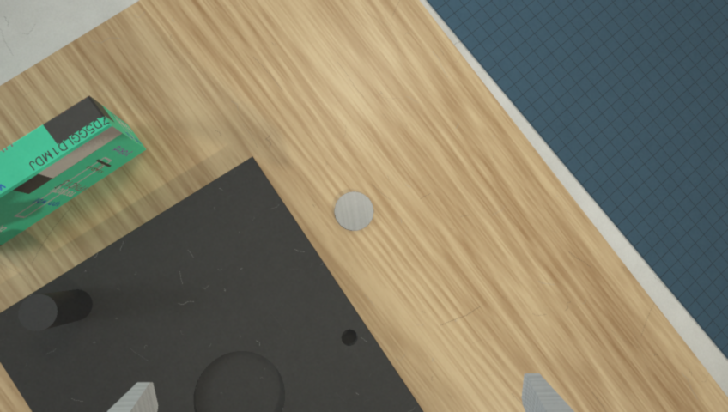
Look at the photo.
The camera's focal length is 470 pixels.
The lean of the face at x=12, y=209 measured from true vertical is 0°.
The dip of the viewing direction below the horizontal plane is 81°.
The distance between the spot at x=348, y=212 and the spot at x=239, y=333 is 0.08 meters.
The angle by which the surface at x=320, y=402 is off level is 0°.
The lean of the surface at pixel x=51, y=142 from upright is 90°.
